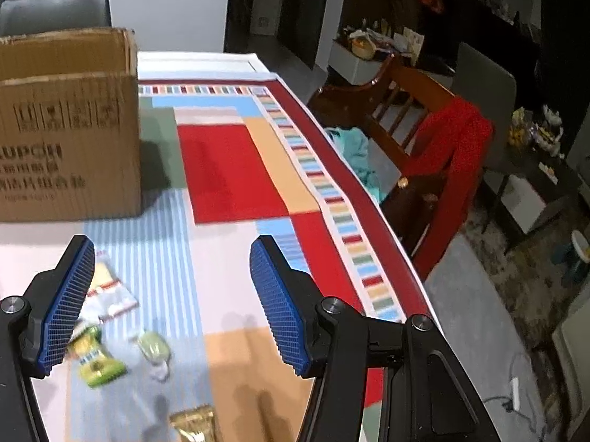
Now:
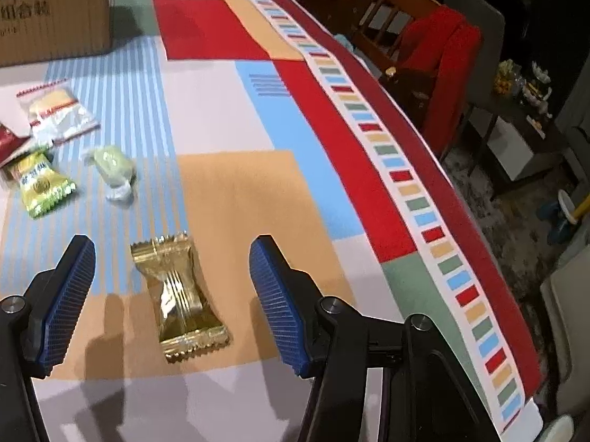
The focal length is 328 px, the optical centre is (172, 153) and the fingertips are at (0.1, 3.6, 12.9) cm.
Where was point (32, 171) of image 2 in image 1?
[87, 355]
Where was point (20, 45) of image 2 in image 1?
[58, 207]
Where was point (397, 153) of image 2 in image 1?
[393, 304]
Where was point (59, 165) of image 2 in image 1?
[107, 343]
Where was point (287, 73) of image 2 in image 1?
[303, 230]
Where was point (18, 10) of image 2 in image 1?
[54, 182]
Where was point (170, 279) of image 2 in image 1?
[197, 438]
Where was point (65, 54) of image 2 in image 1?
[100, 215]
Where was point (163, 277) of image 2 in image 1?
[192, 437]
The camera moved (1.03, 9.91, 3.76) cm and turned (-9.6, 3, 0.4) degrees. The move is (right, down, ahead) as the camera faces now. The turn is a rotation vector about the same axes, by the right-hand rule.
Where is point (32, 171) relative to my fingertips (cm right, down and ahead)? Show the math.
Same point in image 1: (87, 355)
Lens distortion: too large to triangulate
Depth: about 17.3 cm
Right of the camera: about -7.9 cm
Down from the camera: about 1.0 cm
From the fingertips = (right, down, depth) - fingertips = (-7.9, 1.0, 17.3) - (0.1, 3.6, 12.9) = (-8.0, -2.6, 4.4) cm
Is that point where the fingertips would close? no
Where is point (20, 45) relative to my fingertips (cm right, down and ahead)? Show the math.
Same point in image 1: (58, 207)
Lens distortion: too large to triangulate
Depth: about 25.5 cm
Right of the camera: about -13.3 cm
Down from the camera: about -9.5 cm
From the fingertips = (right, down, depth) - fingertips = (-13.3, -9.5, 25.5) - (0.1, 3.6, 12.9) = (-13.4, -13.1, 12.6) cm
Is that point where the fingertips would close? no
